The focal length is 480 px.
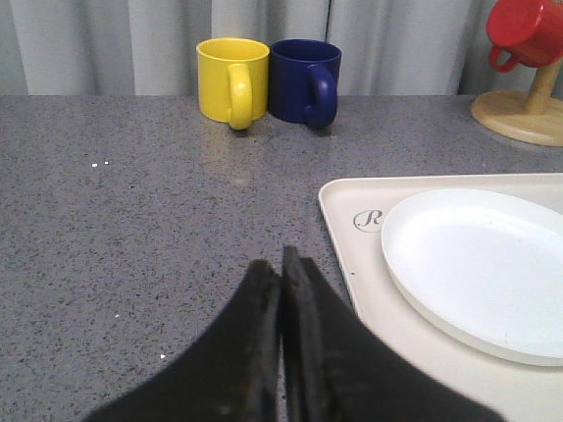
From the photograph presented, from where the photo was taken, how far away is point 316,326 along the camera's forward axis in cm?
8.7

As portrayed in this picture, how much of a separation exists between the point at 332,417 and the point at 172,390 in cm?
2.2

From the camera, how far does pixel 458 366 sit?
12.36 inches

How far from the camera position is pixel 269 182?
48.1cm

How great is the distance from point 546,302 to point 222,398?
35.9 centimetres

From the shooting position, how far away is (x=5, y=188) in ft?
1.476

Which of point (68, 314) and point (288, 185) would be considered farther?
point (288, 185)

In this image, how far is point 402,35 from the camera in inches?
25.25

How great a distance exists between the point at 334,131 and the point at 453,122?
0.161 meters

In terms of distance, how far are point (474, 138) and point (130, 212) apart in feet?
1.327

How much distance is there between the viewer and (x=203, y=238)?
0.404 meters

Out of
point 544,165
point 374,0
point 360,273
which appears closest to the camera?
point 360,273

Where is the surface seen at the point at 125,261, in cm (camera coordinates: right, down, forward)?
(-12.2, 3.9, 37.8)

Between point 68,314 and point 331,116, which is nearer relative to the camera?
point 68,314

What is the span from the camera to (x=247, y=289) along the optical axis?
10.4 centimetres

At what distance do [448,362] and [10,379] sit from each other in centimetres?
26.8

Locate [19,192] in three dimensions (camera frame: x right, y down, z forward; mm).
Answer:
(-241, -17, 445)

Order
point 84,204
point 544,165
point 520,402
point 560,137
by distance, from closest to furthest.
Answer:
1. point 520,402
2. point 84,204
3. point 544,165
4. point 560,137

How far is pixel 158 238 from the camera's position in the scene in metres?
0.401

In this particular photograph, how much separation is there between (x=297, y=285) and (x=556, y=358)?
0.274 meters

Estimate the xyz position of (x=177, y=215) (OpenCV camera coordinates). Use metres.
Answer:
(-0.093, 0.004, 0.428)

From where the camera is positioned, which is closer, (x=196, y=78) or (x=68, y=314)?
(x=68, y=314)

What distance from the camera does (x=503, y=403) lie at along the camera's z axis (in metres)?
0.294
